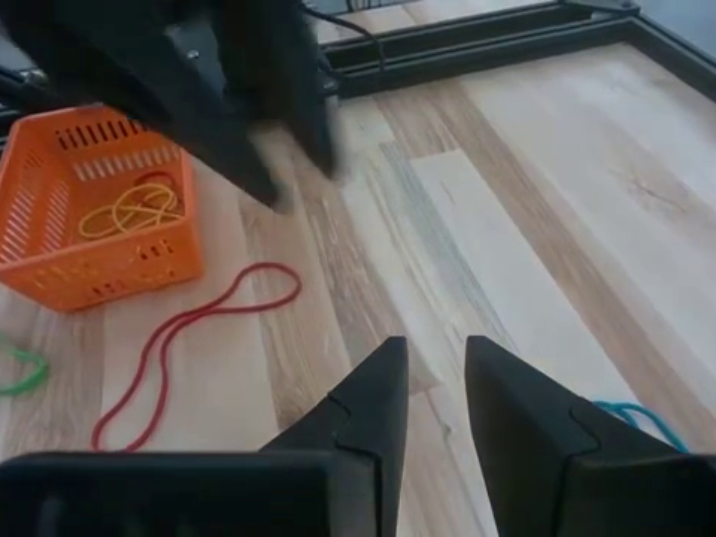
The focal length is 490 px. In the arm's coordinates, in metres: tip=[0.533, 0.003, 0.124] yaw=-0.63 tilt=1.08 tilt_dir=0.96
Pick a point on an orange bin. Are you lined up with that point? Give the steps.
Orange bin: at (82, 154)
Where the gripper would land, going straight down: (426, 520)
Error right in the picture ≈ -0.242 m
Error up in the picture ≈ 0.239 m
Picture right, in the arm's axes = (cos(yaw), sin(yaw)) = (cos(-0.63), sin(-0.63)) = (0.808, -0.589)
Picture up, in the arm's axes = (-sin(yaw), cos(yaw)) = (0.589, 0.808)
Move = error right × picture right + error up × picture up = -0.242 × (0.808, -0.589) + 0.239 × (0.589, 0.808) = (-0.055, 0.336) m
Target = tip + move = (0.533, 0.003) + (-0.055, 0.336) = (0.478, 0.339) m
Distance to move = √((-0.055)² + 0.336²) = 0.340 m
Lined up (within 0.02 m)? 0.340 ≥ 0.02, so no
